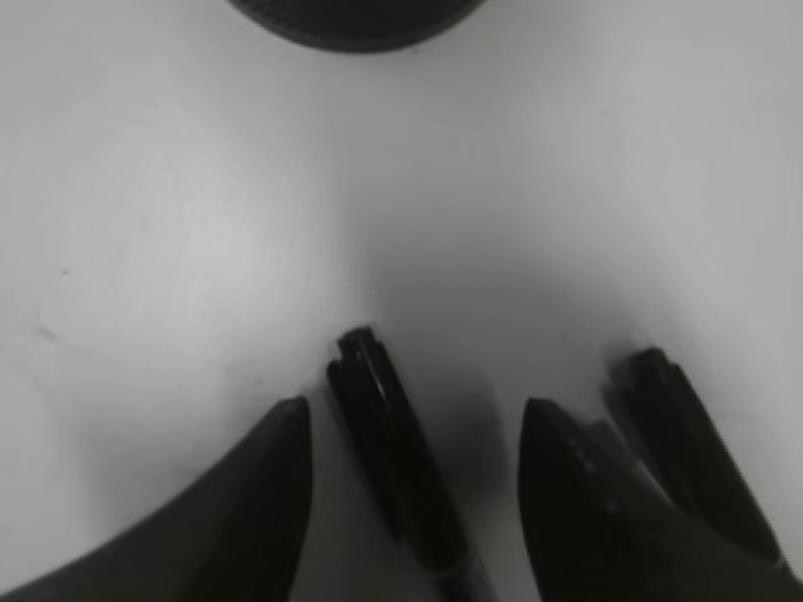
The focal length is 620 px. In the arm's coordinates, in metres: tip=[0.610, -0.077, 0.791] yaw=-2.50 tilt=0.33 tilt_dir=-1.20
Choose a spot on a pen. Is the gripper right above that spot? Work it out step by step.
Pen: pixel (398, 477)
Spot straight below the gripper: (409, 442)
Offset right in the image: about -0.002 m
Offset up in the image: about -0.007 m
Image right, in the arm's axes = (cos(yaw), sin(yaw)) = (cos(-2.50), sin(-2.50)) = (-0.801, -0.598)
Image up, in the arm's axes = (-sin(yaw), cos(yaw)) = (0.598, -0.801)
Move = offset right * image right + offset up * image up = -0.002 * (-0.801, -0.598) + (-0.007) * (0.598, -0.801) = (-0.003, 0.007) m
Goal = tip + move = (0.610, -0.077) + (-0.003, 0.007) = (0.607, -0.070) m
Length of the move = sqrt((-0.003)^2 + 0.007^2) = 0.008 m
Lined up (within 0.02 m)? 0.008 < 0.02, so yes
